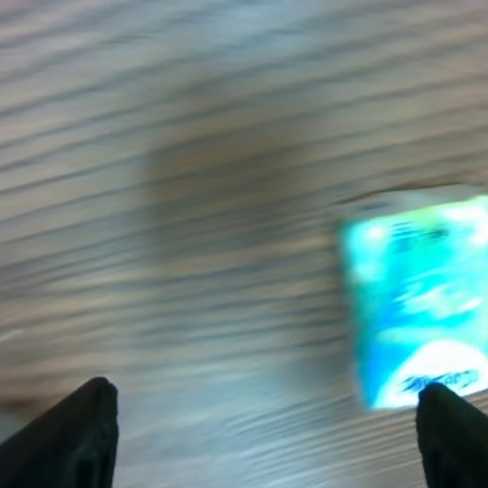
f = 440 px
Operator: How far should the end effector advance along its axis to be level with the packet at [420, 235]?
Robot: 5.5 cm from the fingertips.
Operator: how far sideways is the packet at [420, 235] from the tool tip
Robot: Probably 4.4 cm right.
